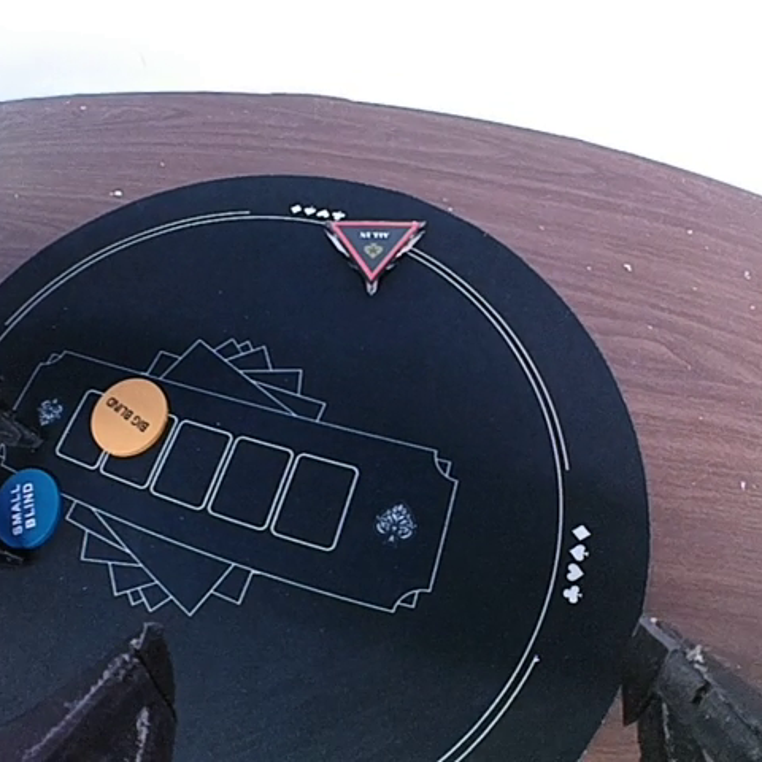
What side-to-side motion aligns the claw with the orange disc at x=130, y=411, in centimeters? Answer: 15.4cm left, roughly.
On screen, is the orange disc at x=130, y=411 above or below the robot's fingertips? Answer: In the 2D image, the orange disc at x=130, y=411 is above the robot's fingertips.
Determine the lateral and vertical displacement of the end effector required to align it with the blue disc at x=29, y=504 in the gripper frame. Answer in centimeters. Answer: Move 20.8cm left and 7.8cm down.
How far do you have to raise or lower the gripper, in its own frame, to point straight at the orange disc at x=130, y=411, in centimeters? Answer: The gripper should go 4.5cm down.
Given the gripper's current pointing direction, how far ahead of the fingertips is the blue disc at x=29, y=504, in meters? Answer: Roughly 0.137m ahead of the tips.
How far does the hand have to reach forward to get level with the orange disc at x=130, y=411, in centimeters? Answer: Close to 18.8cm.
